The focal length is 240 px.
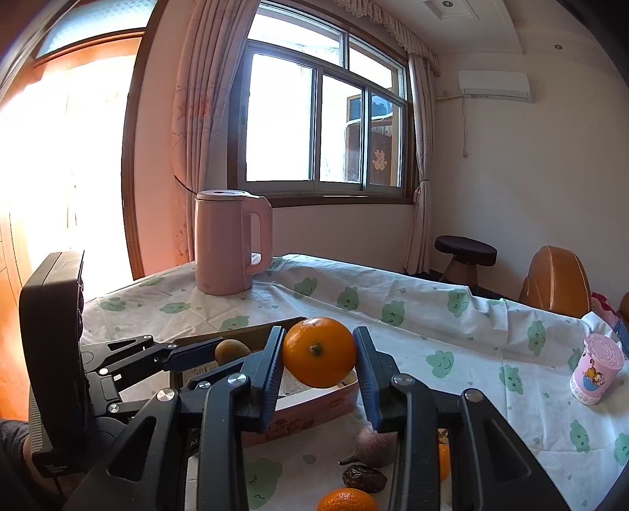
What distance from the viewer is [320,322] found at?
0.104 metres

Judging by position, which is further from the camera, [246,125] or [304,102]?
[304,102]

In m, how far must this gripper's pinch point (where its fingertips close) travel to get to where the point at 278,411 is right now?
0.115

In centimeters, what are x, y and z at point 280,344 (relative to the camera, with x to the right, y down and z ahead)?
(-1.6, 3.2, 10.2)

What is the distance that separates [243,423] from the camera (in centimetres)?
6.2

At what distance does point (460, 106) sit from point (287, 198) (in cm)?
215.8

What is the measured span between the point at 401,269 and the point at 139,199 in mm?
2337

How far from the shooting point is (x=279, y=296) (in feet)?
1.601

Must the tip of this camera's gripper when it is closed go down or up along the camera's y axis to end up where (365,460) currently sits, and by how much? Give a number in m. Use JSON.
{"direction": "down", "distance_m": 0.127}

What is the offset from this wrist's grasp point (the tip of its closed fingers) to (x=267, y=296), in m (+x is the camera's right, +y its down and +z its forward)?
(-0.106, 0.018, 0.367)

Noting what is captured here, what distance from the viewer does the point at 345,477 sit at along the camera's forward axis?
146 mm

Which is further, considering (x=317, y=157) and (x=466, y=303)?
(x=317, y=157)

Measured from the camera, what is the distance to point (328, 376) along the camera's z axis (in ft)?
0.302

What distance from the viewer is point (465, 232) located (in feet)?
6.976

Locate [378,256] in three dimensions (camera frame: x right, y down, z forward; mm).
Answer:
(544, -128, 2103)

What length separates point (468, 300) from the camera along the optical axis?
1.236ft

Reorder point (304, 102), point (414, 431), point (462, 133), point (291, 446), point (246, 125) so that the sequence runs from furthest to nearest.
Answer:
point (462, 133)
point (304, 102)
point (246, 125)
point (291, 446)
point (414, 431)

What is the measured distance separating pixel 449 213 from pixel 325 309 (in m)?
2.343

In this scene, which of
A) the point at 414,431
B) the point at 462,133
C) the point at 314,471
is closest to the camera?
the point at 414,431

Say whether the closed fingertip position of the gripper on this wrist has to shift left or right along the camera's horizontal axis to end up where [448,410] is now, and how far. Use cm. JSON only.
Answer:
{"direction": "right", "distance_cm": 4.2}

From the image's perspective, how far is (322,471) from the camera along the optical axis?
0.168 m

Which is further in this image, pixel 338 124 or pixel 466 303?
pixel 338 124

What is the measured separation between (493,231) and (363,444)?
8.128 ft

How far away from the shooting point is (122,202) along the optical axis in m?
0.815

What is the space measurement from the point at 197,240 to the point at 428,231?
2.306 m

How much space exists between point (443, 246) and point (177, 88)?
2138 mm

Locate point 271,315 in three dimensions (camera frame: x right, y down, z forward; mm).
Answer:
(-84, 82, 432)
